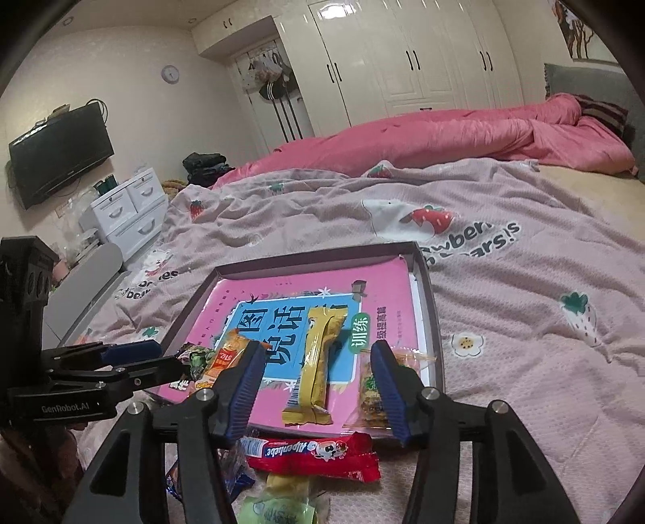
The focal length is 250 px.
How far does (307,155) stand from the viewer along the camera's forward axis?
66.8 cm

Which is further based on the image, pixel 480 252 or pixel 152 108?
pixel 152 108

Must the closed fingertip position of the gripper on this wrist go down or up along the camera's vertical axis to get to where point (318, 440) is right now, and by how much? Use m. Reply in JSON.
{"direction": "down", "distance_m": 0.061}

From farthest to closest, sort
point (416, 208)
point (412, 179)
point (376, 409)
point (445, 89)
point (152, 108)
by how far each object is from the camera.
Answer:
point (445, 89), point (152, 108), point (412, 179), point (416, 208), point (376, 409)

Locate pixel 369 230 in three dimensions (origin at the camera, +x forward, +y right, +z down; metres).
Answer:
(0.380, 0.079, -0.081)

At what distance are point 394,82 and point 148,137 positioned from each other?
2.267 m

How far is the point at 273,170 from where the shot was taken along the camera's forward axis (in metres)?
0.686

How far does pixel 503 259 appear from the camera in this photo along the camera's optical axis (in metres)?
0.226

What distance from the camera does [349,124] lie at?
212.9 centimetres

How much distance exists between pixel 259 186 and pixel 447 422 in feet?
2.185

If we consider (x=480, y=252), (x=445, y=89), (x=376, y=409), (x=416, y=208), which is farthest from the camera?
(x=445, y=89)

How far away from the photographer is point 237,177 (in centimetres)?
86.4

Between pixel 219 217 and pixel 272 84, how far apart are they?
295.9 centimetres

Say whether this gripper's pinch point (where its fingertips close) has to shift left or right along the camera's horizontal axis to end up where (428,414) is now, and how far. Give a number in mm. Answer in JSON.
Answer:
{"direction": "right", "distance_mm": 35}

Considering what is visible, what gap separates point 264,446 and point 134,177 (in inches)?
64.70

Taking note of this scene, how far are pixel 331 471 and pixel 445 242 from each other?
294 millimetres

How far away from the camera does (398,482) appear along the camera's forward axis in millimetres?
120

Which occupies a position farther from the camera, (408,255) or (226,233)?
(226,233)

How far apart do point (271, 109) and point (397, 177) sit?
10.112ft

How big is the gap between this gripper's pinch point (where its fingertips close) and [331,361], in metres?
0.097

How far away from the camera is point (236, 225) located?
1.605 feet

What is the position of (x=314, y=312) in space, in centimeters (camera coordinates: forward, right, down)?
(24.0, -0.5, 3.0)

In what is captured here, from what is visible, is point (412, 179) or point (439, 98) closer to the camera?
point (412, 179)

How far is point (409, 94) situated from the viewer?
5.795 ft

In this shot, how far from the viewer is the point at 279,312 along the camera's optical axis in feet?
0.953

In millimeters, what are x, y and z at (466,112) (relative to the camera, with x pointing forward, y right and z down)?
(929, 795, -919)

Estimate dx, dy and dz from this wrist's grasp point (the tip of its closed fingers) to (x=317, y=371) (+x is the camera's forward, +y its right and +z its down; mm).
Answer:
(56, -2, 33)
